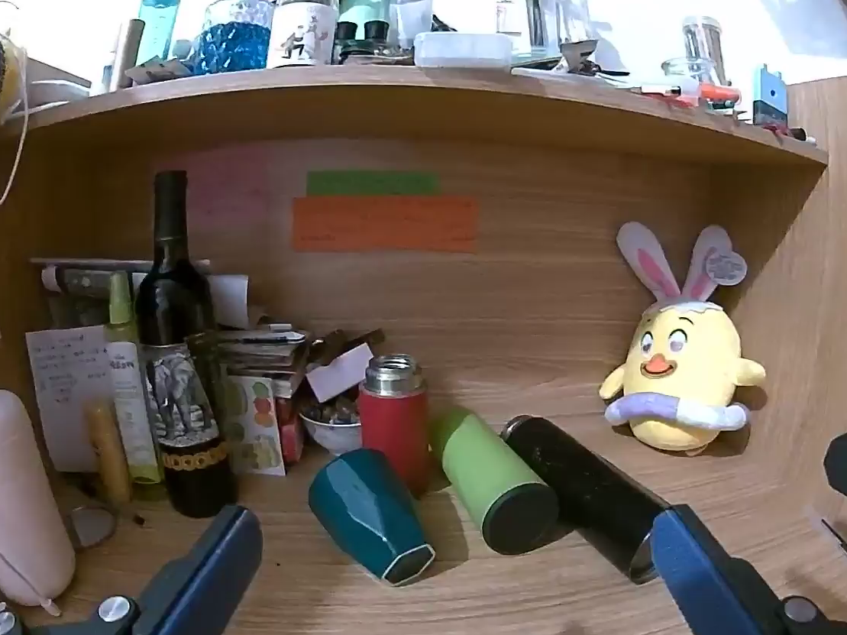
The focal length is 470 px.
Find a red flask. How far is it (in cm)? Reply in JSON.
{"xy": [393, 420], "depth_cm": 39.3}
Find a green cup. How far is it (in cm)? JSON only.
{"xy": [494, 484], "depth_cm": 35.1}
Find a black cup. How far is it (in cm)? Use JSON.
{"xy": [584, 493], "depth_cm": 35.3}
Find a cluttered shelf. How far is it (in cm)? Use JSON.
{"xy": [428, 84], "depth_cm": 27.2}
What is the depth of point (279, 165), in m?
0.461
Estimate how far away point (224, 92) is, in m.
0.249
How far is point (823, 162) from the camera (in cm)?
33.0
